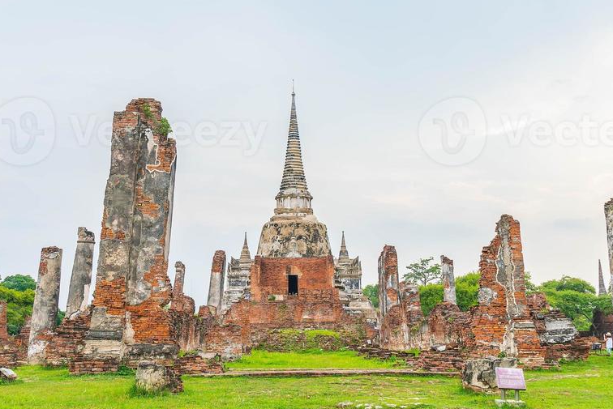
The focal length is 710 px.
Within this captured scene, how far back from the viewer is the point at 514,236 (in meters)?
19.8

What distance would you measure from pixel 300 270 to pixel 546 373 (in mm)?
31762

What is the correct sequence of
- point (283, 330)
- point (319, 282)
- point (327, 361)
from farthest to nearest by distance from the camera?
point (319, 282) → point (283, 330) → point (327, 361)

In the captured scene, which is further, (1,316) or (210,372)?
(1,316)

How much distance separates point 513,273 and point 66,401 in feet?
43.2

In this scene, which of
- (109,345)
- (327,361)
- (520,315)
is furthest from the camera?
(327,361)

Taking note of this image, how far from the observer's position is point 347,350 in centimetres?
3160

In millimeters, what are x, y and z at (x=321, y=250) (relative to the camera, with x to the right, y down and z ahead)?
(998, 3136, 49100)

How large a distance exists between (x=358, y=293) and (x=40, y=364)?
34568mm

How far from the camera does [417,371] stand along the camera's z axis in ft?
56.0

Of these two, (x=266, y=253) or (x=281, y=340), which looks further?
(x=266, y=253)

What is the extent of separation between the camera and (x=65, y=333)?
16304 mm

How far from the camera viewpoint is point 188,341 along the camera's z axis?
25.6 metres

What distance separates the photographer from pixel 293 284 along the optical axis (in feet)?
159

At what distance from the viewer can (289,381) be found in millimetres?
14481

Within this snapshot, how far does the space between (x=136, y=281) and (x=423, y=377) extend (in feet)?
22.2

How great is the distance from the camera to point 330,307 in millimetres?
42883

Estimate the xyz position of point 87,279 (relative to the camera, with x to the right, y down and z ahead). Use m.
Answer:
(-6.21, 2.13, 20.25)

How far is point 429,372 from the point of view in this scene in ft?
55.3

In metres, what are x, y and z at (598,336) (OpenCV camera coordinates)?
(12.28, 5.53, 30.75)

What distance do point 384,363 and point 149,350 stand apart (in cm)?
987

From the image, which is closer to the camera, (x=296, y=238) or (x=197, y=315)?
(x=197, y=315)

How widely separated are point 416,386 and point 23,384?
726 centimetres
